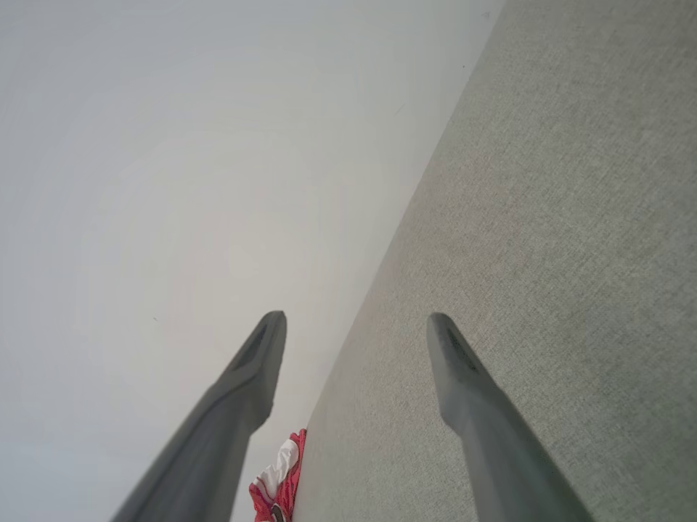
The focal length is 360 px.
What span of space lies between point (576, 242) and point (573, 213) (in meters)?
0.015

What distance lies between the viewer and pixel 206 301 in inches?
26.66

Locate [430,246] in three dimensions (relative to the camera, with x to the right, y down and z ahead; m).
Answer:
(0.069, -0.012, 0.300)

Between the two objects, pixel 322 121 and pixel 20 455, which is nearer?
pixel 322 121

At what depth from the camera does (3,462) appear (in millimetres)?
875

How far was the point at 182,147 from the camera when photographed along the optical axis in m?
0.532

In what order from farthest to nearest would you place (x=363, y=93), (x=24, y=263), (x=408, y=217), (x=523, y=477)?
(x=24, y=263)
(x=363, y=93)
(x=408, y=217)
(x=523, y=477)

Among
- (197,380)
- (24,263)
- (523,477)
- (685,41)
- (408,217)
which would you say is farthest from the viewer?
(197,380)

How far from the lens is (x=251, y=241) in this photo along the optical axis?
617mm

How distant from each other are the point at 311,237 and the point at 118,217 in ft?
1.042

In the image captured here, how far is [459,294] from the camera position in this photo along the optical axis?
23.8 cm

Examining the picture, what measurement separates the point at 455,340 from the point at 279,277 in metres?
0.583

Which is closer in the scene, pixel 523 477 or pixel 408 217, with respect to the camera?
pixel 523 477

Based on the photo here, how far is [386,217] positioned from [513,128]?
0.377m

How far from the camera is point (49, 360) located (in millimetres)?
734

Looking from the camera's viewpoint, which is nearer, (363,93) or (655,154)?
(655,154)

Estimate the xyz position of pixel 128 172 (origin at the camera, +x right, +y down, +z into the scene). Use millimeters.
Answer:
(-340, -137, 552)

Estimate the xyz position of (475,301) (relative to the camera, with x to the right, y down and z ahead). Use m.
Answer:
(0.078, 0.025, 0.218)

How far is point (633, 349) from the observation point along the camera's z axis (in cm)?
12.6

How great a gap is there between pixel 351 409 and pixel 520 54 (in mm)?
358

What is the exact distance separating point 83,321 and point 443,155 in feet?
2.397

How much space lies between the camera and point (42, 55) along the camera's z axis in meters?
0.472

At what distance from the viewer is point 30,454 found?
34.04 inches
